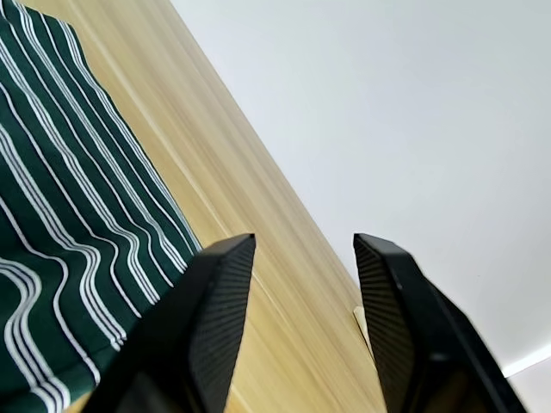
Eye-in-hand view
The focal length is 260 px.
I'd like to know the distance between the surface at <107, 273> and the surface at <395, 379>. No need to be exact.
~16 cm
Give the depth of the surface at <331, 225> relative to the camera. No need to be exact.
~64 cm
How far does the surface at <110, 200> sit from the surface at <298, 85>? No need to be exact.
~49 cm
Check: the surface at <395, 379> nearer than 10 cm to camera?
yep
Estimate depth: the surface at <298, 85>. No need to be exact.
~57 cm
Which one is farther, camera-wise: the surface at <110, 200> or the surface at <405, 189>?
the surface at <405, 189>
What's the z-distance of the surface at <204, 293> from the camera? No need to be exact.
~6 cm
